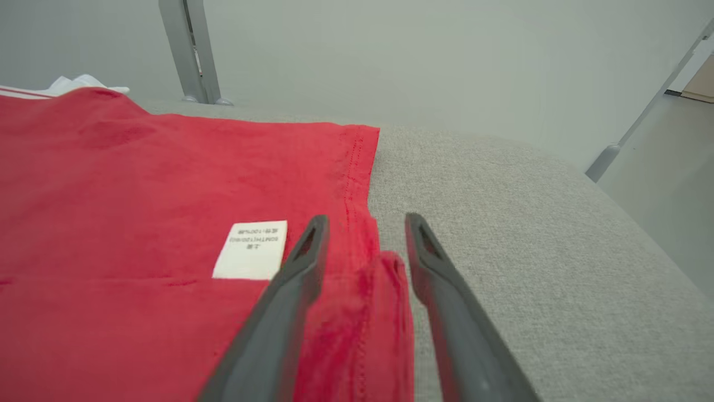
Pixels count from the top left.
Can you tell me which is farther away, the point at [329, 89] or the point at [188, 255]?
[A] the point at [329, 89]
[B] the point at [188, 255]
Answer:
[A]
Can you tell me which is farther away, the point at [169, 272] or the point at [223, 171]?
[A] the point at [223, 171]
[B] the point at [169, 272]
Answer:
[A]
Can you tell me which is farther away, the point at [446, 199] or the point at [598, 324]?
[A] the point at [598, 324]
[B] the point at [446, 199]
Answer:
[B]
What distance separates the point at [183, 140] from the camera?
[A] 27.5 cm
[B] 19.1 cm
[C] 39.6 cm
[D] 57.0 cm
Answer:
[B]
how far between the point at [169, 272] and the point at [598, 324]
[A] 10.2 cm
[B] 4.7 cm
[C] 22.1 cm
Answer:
[C]
